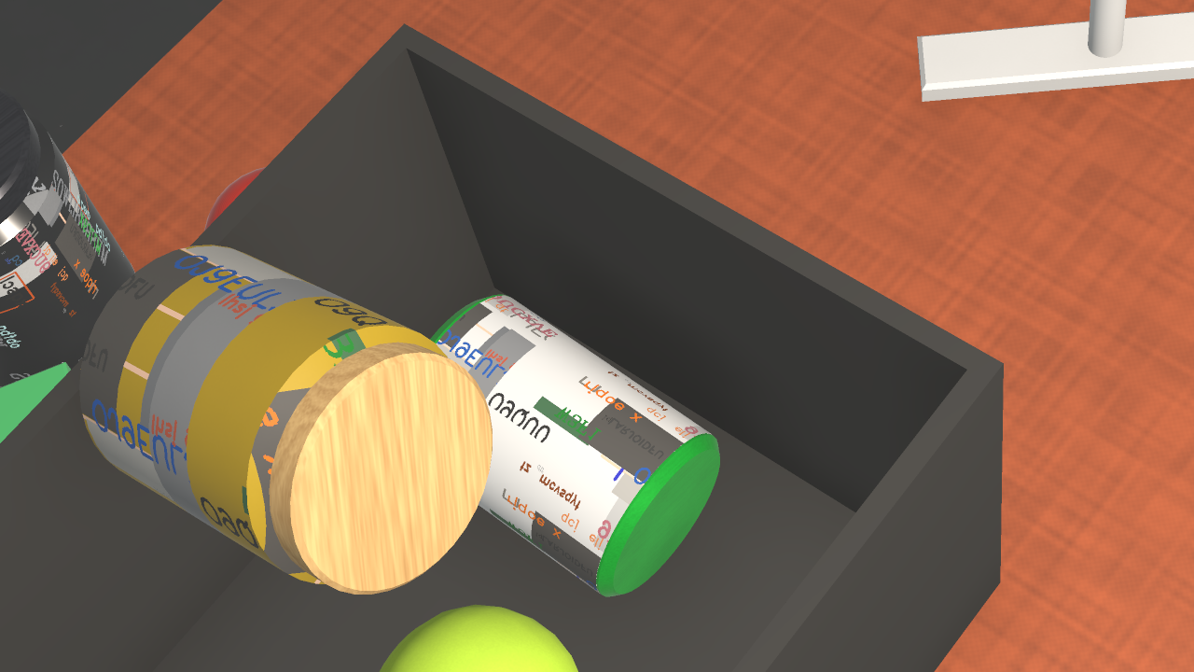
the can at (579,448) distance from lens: 79 centimeters
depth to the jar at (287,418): 66 centimeters
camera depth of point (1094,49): 93 centimeters
